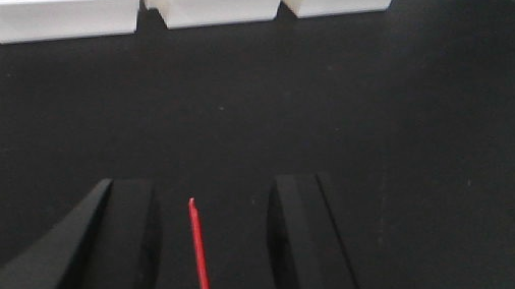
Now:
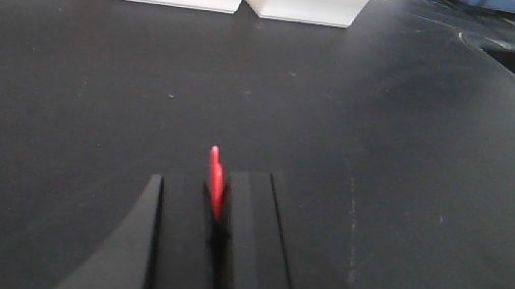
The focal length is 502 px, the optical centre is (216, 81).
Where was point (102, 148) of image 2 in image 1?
[170, 161]
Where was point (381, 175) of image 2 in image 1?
[412, 150]
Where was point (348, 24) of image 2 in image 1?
[386, 7]
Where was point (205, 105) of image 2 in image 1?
[250, 111]
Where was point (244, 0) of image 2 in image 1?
[283, 4]
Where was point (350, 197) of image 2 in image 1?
[382, 175]
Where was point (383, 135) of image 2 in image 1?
[417, 113]
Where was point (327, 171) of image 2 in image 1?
[361, 154]
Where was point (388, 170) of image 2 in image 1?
[420, 145]
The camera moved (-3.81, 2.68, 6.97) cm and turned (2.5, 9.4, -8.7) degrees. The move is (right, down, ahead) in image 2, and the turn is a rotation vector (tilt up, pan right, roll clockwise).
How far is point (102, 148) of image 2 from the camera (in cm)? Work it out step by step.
In image 1: (170, 161)
Lens distortion: small
Without the rotation = (170, 161) rotated by (-2.5, -9.4, 8.7) degrees = (71, 172)
Shift in x = 71 − 102 = -31 px
Pixels from centre = 71 − 216 = -145 px
Depth = (focal length × move right − pixels from centre × move ahead) ÷ shift = (502 × (-3.81) − (-145) × 6.97) ÷ (-31) = (-1912.62 − (-1010.65)) ÷ (-31) = -901.97 ÷ (-31) = 29.1 cm
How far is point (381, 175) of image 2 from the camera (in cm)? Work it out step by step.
In image 1: (412, 150)
Lens distortion: small
Without the rotation = (412, 150) rotated by (-2.5, -9.4, 8.7) degrees = (310, 190)
Shift in x = 310 − 381 = -71 px
Pixels from centre = 310 − 216 = 94 px
Depth = (focal length × move right − pixels from centre × move ahead) ÷ shift = (502 × (-3.81) − 94 × 6.97) ÷ (-71) = (-1912.62 − 655.18) ÷ (-71) = -2567.8 ÷ (-71) = 36.2 cm
